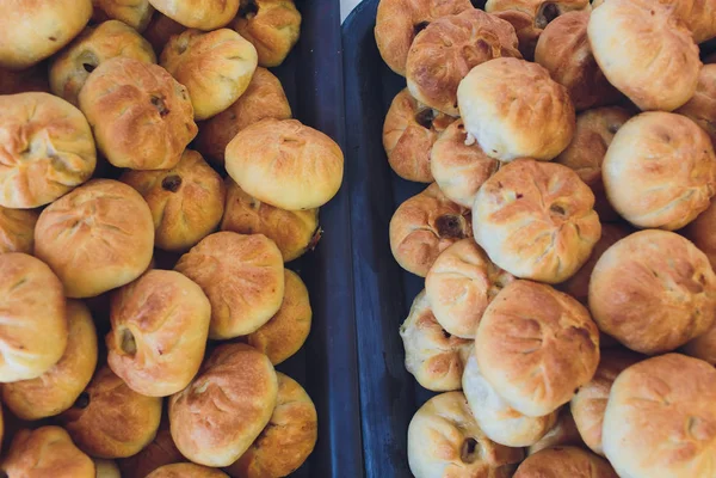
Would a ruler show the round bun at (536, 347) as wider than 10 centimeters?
no
